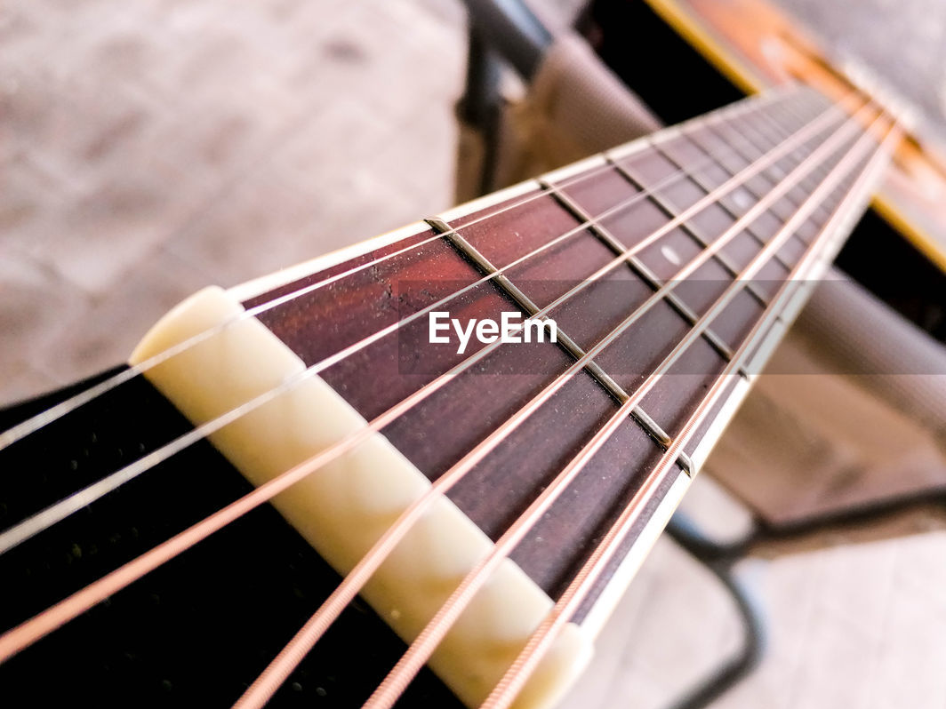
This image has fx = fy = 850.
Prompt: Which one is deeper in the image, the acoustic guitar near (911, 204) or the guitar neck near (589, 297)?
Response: acoustic guitar

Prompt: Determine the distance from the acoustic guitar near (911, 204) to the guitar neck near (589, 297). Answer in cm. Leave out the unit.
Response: 36.1

